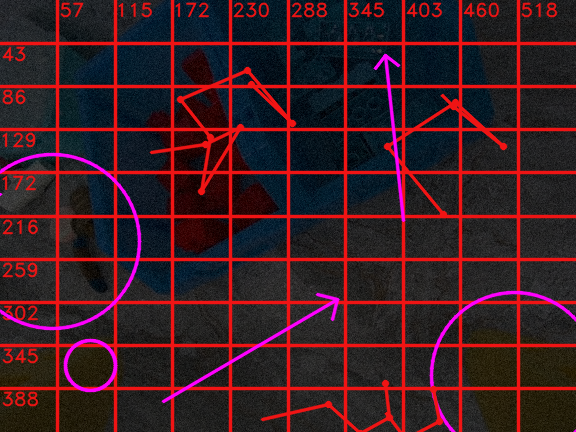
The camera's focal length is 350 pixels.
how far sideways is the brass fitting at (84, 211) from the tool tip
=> Left: 24.4 cm.
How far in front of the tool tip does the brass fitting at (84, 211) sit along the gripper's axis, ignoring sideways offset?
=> 30.9 cm.
